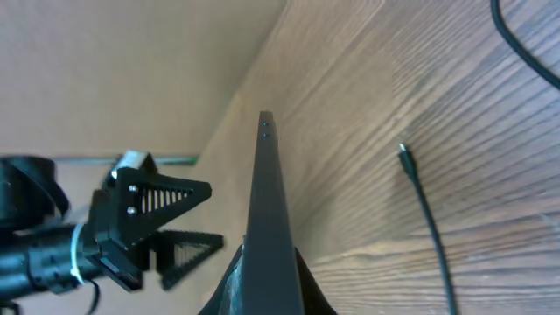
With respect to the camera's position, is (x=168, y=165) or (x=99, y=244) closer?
(x=99, y=244)

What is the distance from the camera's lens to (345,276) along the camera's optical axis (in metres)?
0.07

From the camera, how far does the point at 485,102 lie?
0.676 ft

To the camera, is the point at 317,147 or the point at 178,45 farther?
the point at 178,45

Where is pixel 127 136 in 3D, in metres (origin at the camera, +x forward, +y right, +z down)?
(0.751, -0.399, -0.053)

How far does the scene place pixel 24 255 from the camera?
0.23 meters

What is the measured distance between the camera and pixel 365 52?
30.5 cm

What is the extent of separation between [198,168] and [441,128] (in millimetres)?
754

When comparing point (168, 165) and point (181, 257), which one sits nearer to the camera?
point (181, 257)

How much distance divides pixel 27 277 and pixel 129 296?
0.62 metres

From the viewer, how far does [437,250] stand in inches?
9.19

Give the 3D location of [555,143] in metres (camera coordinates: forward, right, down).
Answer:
(0.174, 0.171, -0.008)

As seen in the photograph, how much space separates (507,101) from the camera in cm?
19.4

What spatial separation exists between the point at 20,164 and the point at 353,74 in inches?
13.41

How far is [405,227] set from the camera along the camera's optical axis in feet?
0.86

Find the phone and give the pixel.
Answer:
[269, 210]

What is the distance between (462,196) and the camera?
8.62 inches
